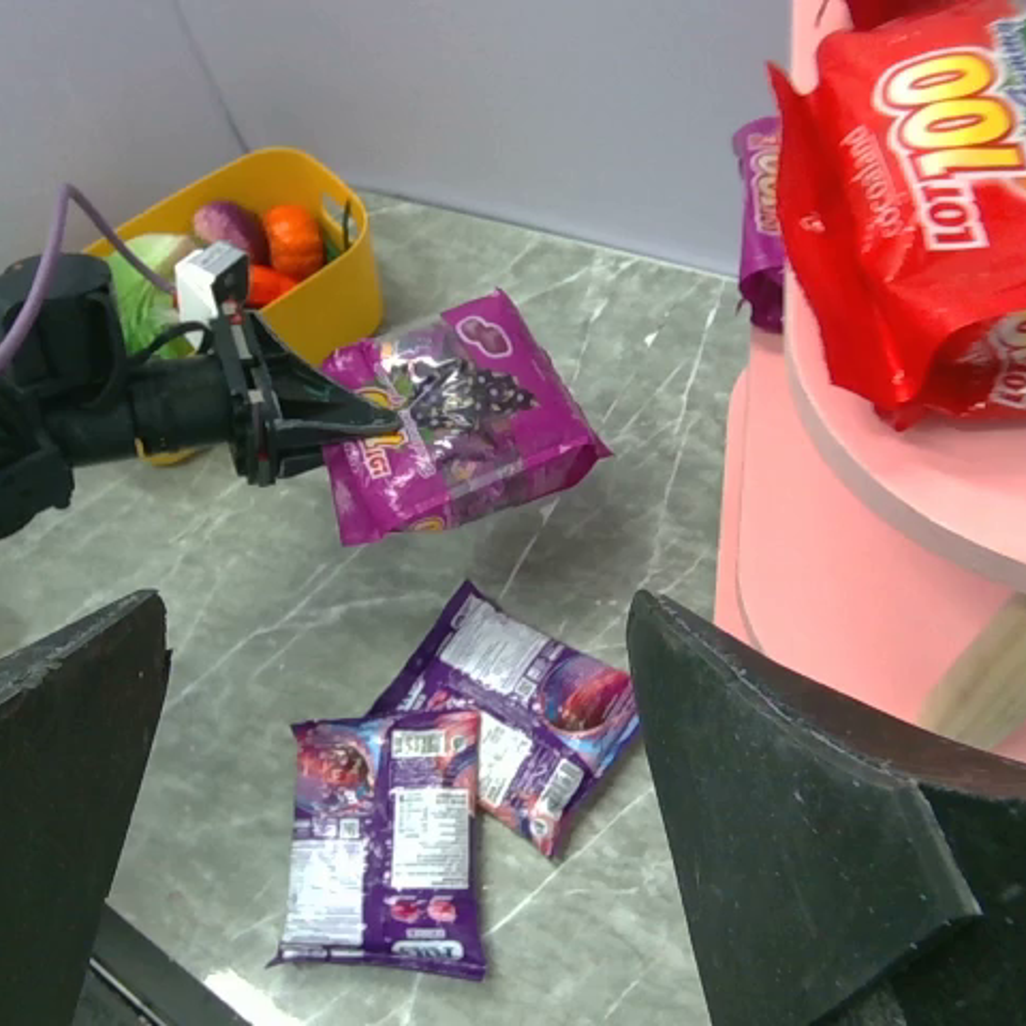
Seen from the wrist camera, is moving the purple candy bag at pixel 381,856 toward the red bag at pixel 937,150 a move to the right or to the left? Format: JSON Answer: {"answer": "right"}
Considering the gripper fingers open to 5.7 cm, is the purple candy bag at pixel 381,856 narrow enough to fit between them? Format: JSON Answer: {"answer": false}
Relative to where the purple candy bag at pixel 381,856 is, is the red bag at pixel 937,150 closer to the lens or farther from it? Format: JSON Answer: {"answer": "closer"}
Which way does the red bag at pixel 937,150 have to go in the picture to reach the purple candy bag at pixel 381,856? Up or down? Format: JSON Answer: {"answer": "down"}
